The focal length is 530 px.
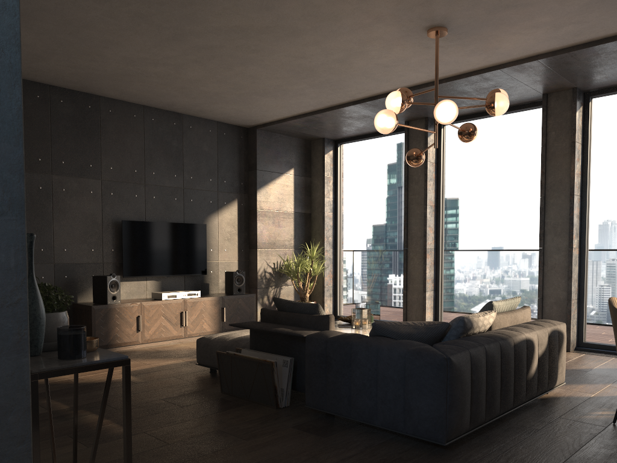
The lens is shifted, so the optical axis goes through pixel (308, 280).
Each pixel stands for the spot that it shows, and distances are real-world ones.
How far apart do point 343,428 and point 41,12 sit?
3.97m

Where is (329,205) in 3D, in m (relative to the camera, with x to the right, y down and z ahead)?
(0.34, -1.23, 8.77)

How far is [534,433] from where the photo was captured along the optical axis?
11.1ft

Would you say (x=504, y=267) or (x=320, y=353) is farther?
(x=504, y=267)

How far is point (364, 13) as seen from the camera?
4.25 metres

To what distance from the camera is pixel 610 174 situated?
19.9ft

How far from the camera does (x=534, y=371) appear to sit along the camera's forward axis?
151 inches

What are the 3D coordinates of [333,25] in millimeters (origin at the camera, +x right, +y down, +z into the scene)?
(210, -2141, 4466)

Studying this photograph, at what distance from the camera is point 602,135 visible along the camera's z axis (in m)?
6.10

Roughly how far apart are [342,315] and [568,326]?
12.1 feet

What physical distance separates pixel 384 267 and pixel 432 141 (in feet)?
6.57

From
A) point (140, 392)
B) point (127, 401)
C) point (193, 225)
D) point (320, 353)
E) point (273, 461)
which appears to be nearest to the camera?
point (127, 401)

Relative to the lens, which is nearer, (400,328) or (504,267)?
(400,328)

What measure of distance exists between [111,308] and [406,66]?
13.7 ft

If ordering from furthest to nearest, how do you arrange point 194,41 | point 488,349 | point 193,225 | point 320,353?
point 193,225 > point 194,41 > point 320,353 > point 488,349

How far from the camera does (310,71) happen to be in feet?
18.4

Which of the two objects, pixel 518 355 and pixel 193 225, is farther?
pixel 193 225

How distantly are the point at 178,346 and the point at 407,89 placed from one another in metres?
3.94

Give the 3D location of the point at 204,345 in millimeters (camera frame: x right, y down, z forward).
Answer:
(-978, 616, 5009)

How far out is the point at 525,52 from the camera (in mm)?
5071

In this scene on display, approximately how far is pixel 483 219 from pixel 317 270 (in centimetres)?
254

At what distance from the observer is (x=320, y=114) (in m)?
7.19

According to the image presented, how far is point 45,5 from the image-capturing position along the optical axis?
162 inches
